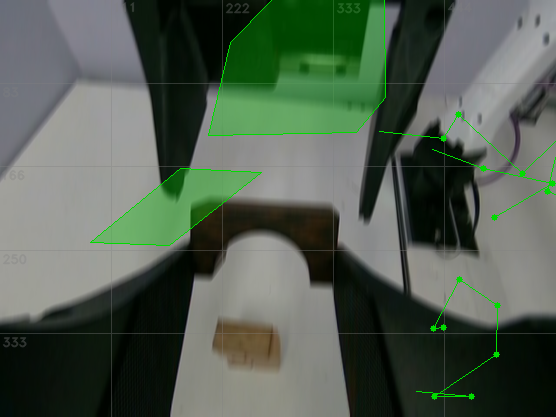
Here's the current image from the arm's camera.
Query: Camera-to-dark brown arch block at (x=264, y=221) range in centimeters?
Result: About 14 centimetres
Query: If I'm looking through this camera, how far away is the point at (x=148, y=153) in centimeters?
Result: About 65 centimetres
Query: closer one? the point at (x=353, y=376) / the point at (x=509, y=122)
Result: The point at (x=353, y=376)
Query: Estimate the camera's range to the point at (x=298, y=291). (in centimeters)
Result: About 49 centimetres
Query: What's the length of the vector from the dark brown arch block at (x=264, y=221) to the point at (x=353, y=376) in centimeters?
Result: About 6 centimetres
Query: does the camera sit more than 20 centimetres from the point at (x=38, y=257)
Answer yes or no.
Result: Yes
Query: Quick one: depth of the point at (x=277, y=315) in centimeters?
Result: About 47 centimetres
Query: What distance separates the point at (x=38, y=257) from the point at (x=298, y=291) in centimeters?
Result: About 40 centimetres
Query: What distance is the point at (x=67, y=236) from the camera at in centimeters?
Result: About 53 centimetres
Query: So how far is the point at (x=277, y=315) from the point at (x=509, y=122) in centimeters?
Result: About 66 centimetres
